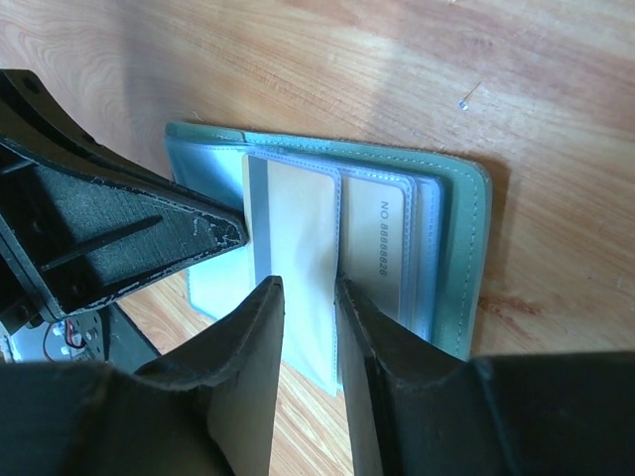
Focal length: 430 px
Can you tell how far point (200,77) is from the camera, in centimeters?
About 18.6 centimeters
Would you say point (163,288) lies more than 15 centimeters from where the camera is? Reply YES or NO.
YES
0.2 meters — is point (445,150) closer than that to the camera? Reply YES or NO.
YES
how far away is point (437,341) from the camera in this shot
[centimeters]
About 13.7 centimeters
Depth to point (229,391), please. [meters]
About 0.061 meters
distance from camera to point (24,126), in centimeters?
About 15.7 centimeters
